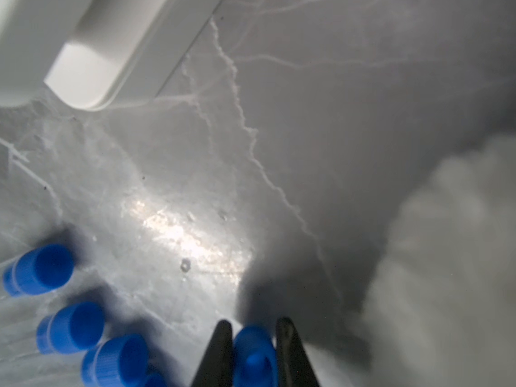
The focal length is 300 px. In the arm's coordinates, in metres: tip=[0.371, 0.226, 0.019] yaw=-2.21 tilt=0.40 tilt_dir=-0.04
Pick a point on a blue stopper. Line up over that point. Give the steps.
Blue stopper: at (254, 374)
Where the gripper would land: (247, 337)
Error right in the picture ≈ 0.003 m
Error up in the picture ≈ -0.009 m
Picture right, in the arm's axes = (cos(yaw), sin(yaw)) = (cos(-2.21), sin(-2.21)) = (-0.597, -0.803)
Picture up, in the arm's axes = (-sin(yaw), cos(yaw)) = (0.803, -0.597)
Move = error right × picture right + error up × picture up = 0.003 × (-0.597, -0.803) + (-0.009) × (0.803, -0.597) = (-0.009, 0.003) m
Target = tip + move = (0.371, 0.226) + (-0.009, 0.003) = (0.362, 0.229) m
Length of the move = √((-0.009)² + 0.003²) = 0.009 m
Lined up to begin with (within 0.02 m)? 0.009 < 0.02, so yes
